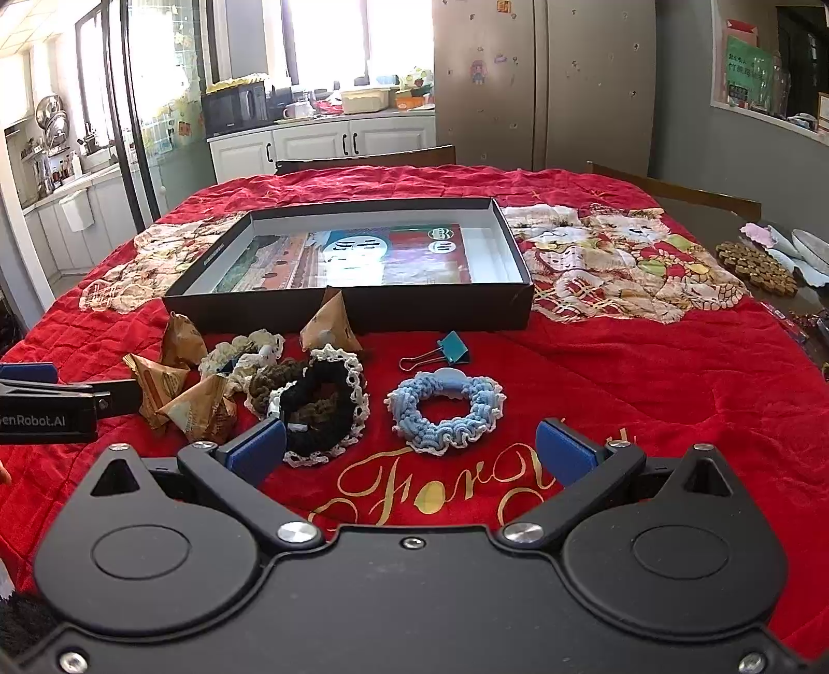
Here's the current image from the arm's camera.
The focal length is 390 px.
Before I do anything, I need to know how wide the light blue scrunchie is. 6.9 cm
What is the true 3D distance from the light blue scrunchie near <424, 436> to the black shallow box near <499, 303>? 12.4 cm
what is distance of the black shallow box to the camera 28.5 cm
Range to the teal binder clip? 27.4 cm
